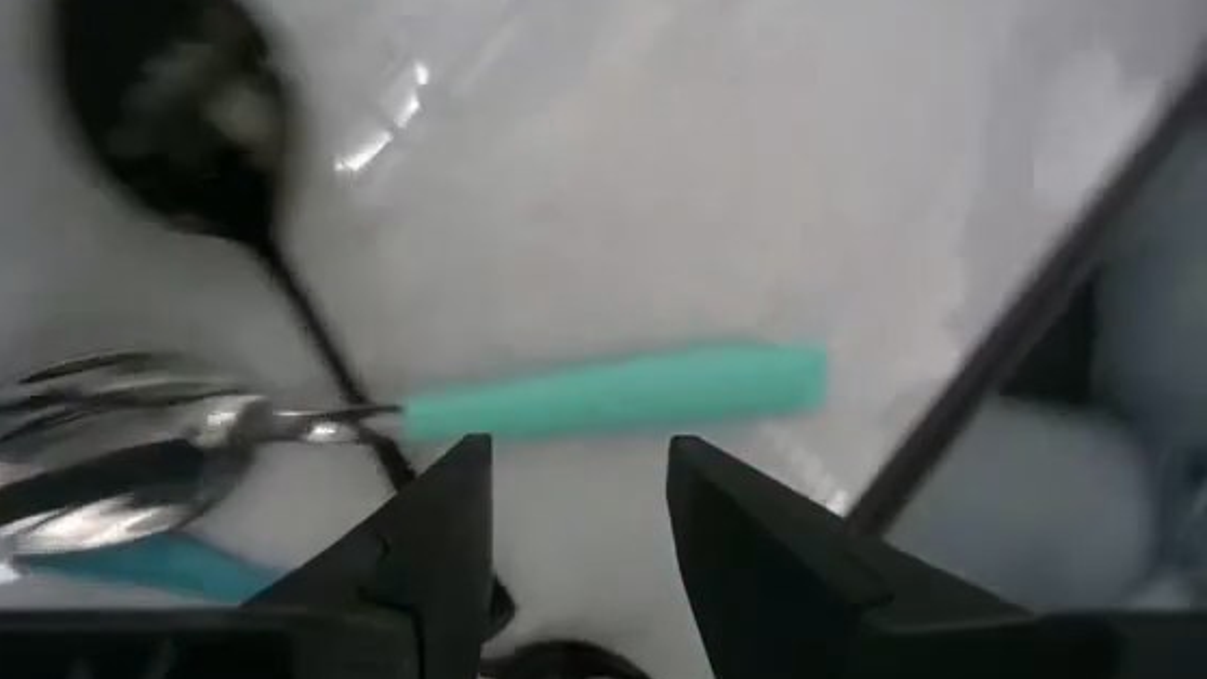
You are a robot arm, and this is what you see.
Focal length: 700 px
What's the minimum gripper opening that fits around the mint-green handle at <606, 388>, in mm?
19 mm
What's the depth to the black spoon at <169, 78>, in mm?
123 mm
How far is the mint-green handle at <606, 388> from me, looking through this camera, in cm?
17.7 cm
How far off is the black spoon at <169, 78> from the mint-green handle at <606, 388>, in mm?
115 mm
